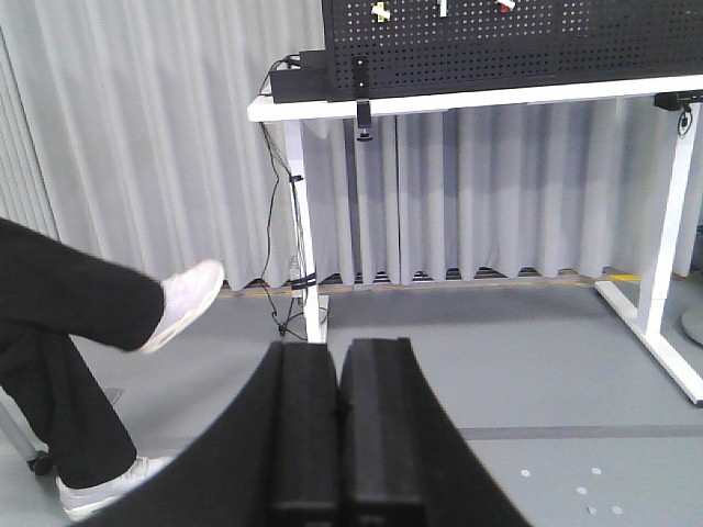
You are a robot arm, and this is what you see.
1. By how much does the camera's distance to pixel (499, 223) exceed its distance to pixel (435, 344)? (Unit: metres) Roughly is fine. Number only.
0.3
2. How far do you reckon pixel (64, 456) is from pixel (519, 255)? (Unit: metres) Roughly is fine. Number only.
1.6
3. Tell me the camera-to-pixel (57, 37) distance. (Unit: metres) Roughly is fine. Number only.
1.8
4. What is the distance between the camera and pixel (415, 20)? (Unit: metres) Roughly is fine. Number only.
1.1
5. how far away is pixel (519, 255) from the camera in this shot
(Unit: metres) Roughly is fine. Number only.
2.1
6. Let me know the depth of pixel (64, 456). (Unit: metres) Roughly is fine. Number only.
1.0
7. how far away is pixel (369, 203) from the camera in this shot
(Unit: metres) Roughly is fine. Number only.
2.0
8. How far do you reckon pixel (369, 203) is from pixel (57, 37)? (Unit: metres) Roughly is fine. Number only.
1.2
